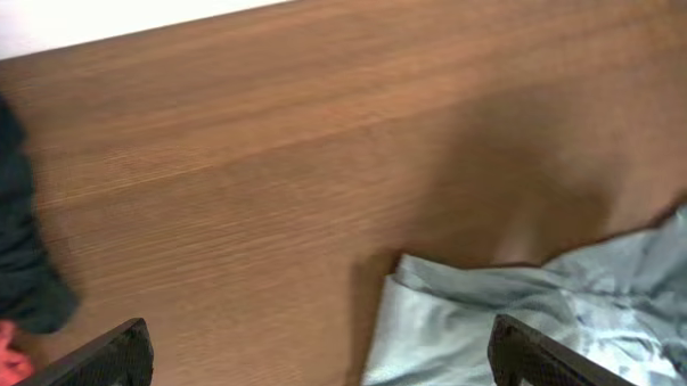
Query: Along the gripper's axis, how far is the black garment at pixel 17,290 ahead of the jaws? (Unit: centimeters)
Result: Still 17.3 cm.
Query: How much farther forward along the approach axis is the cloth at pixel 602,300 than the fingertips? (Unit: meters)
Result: Still 0.234 m.
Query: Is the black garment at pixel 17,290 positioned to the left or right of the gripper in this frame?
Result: Easy: left.
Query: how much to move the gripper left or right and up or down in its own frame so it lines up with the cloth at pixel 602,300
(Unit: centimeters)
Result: The alignment correction needed for the cloth at pixel 602,300 in the tool frame is 29.6 cm right and 18.8 cm down.
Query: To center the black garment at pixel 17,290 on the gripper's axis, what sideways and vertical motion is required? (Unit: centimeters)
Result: Move the gripper 25.6 cm left and 12.7 cm down.
